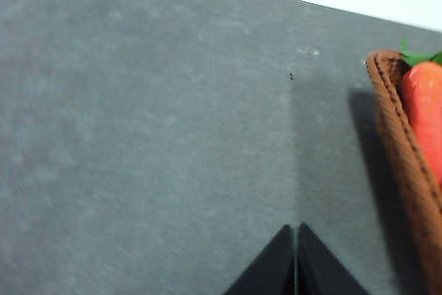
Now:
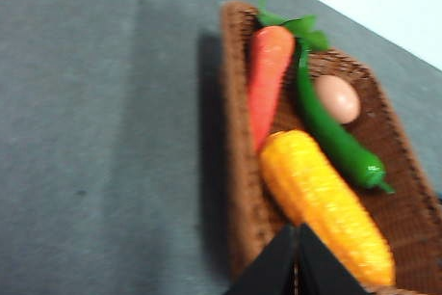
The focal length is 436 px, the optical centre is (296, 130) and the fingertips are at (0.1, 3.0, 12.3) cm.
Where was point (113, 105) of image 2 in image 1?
[287, 171]
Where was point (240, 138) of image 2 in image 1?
[420, 177]
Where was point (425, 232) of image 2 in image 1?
out of view
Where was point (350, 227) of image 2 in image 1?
out of view
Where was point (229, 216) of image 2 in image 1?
[426, 268]
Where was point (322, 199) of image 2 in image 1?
out of view
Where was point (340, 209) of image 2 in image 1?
out of view
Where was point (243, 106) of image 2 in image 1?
[414, 145]
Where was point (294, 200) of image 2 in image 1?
out of view
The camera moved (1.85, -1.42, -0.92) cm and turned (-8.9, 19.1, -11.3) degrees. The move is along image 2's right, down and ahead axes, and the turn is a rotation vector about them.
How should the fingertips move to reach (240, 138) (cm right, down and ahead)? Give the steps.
Match in image 1: (420, 177)
Lens distortion: small
With the camera's turn undone = (420, 177) rotated by (8.9, -19.1, 11.3) degrees = (267, 117)
Parallax in x = 267 - 240 = 27 px
Pixels from centre = 267 - 296 = -29 px
Depth = (focal length × move right - pixels from centre × move ahead) / parallax = (436 × 1.85 - (-29) × (-0.92)) / 27 = (806.6 - 26.68) / 27 = 779.92 / 27 = 28.9 cm
Right of the camera = (x - centre x) × depth / focal length = (240 - 296) × 28.9 / 436 = -3.7 cm
Down from the camera = (y - centre y) × depth / focal length = (138 - 130) × 28.9 / 436 = 0.5 cm
From the fingertips = (right, down, depth) - fingertips = (-3.7, 0.5, 28.9) - (0.1, 3.0, 12.3) = (-3.8, -2.5, 16.6) cm
If I closed now, would that point be between the fingertips? no
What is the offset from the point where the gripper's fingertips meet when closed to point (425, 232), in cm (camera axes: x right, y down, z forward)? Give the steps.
Match in image 1: out of view, so can't triangulate
Depth by eye ≈ 36.0 cm
Right of the camera = (x - centre x) × depth / focal length = (425 - 296) × 36.0 / 436 = 10.7 cm
Down from the camera = (y - centre y) × depth / focal length = (232 - 130) × 36.0 / 436 = 8.4 cm
From the fingertips = (right, down, depth) - fingertips = (10.7, 8.4, 36.0) - (0.1, 3.0, 12.3) = (10.6, 5.4, 23.7) cm
If I closed now, would that point be between the fingertips? no
